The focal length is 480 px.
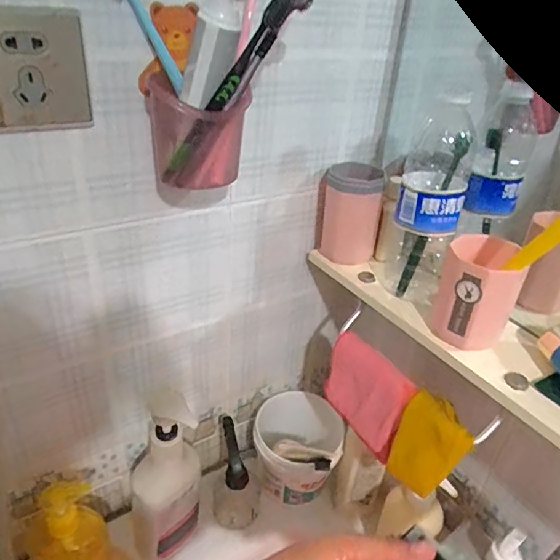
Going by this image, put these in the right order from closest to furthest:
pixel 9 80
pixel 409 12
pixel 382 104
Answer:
1. pixel 9 80
2. pixel 409 12
3. pixel 382 104

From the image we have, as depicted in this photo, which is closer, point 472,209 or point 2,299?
point 2,299

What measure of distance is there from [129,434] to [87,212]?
0.310m

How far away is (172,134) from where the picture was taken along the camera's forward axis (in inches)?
15.59

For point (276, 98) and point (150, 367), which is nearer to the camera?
point (276, 98)

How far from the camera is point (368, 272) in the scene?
56.8 centimetres

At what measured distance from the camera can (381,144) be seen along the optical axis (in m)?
0.583

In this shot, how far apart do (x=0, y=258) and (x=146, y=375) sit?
223 mm

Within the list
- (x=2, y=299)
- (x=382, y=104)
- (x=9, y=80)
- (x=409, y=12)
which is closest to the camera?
(x=9, y=80)

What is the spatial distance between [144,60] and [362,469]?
541mm

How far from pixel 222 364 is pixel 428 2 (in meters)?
0.488

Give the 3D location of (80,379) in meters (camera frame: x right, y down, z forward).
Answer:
(-0.220, 0.110, 0.533)

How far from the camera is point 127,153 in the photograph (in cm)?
42.8

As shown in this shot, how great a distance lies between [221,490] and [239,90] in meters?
0.530

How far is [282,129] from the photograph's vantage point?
505 millimetres

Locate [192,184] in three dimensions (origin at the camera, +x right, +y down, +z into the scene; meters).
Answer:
(-0.075, -0.082, 0.412)

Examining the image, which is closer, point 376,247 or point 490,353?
point 490,353

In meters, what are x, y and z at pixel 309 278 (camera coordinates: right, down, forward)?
(0.040, -0.002, 0.652)

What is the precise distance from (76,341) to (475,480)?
504 mm

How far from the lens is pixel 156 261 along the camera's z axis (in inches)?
20.06

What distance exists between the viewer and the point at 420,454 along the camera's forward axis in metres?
0.471

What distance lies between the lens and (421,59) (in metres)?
0.549

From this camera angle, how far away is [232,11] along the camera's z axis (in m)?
0.345
